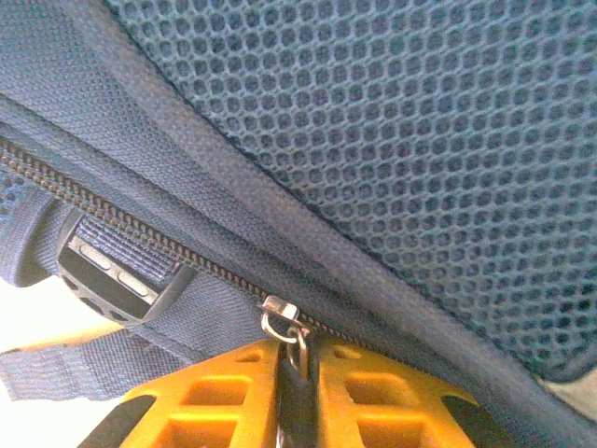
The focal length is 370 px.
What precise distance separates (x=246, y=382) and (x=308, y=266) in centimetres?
2.8

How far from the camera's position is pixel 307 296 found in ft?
0.284

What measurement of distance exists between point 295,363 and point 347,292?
0.064ft

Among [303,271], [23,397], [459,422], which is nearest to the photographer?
[459,422]

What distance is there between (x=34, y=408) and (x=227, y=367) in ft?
0.526

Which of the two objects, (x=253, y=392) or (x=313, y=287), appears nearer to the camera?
(x=253, y=392)

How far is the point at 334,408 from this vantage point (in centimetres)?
6.0

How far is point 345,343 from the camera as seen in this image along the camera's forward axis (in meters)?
0.085

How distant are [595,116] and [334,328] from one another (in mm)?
66

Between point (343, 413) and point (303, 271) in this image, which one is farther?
point (303, 271)

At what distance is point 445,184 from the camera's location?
72 millimetres

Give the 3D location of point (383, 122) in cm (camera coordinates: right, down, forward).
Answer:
(1.7, -1.9, 7.1)

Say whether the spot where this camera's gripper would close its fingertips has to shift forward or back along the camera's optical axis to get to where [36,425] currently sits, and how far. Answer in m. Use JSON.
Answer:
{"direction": "forward", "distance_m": 0.082}

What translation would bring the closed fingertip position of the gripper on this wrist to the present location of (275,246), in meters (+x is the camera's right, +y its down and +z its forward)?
(-0.005, -0.028, -0.009)

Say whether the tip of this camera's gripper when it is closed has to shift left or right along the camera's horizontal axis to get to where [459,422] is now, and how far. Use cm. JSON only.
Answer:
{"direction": "right", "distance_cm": 2.5}

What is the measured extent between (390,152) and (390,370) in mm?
43

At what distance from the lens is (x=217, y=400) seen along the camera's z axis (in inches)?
2.89

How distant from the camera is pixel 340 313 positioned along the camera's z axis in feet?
0.280

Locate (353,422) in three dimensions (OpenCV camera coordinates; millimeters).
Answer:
(9, 31, 57)

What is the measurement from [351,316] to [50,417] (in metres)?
0.170

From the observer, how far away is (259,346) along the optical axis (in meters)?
0.084

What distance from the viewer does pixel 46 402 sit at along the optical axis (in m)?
0.171

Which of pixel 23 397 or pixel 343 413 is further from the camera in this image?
pixel 23 397

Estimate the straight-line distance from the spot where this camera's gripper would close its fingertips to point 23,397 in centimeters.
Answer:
15.9

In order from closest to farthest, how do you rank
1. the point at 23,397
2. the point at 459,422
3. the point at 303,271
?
the point at 459,422 < the point at 303,271 < the point at 23,397

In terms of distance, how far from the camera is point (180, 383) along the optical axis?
6.8cm

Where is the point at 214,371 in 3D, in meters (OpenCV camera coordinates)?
(-0.016, 0.030, 0.072)
